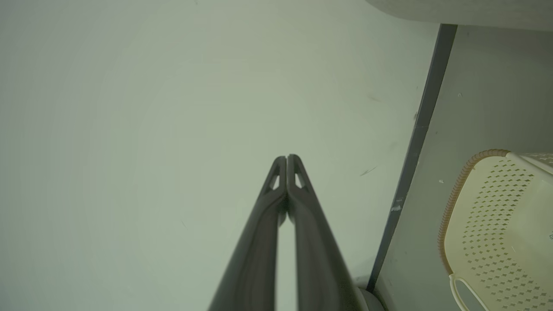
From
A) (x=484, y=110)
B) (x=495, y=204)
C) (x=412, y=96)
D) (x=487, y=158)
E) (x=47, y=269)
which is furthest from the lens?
(x=47, y=269)

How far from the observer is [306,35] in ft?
1.476

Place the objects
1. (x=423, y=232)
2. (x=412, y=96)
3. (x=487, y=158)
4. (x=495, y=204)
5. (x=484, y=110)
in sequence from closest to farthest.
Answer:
(x=487, y=158) → (x=495, y=204) → (x=484, y=110) → (x=412, y=96) → (x=423, y=232)

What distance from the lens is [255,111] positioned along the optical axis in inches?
21.18

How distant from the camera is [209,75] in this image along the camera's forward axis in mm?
476

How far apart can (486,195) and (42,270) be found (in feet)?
4.782

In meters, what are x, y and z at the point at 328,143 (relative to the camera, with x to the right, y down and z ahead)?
(0.152, -0.032, 0.611)

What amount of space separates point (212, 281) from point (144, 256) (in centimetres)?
32.3

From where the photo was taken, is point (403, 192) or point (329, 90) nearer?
point (329, 90)

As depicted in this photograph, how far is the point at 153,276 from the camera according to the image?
90.3 centimetres

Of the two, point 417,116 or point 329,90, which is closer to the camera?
point 329,90

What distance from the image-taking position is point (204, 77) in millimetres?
478

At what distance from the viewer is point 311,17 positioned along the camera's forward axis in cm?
43.1

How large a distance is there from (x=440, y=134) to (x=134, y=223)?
3.173 feet

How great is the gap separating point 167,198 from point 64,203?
0.309 metres

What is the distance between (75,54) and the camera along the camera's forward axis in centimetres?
41.8

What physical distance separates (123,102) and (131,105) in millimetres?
17

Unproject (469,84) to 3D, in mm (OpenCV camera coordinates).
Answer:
(430, -154, 459)

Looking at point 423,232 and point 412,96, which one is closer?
point 412,96

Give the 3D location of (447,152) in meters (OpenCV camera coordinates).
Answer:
(0.450, -0.004, 0.550)

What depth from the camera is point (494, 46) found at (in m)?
0.394

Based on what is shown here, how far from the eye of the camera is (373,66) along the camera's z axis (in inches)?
19.65

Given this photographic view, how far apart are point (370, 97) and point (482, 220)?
13.54 inches
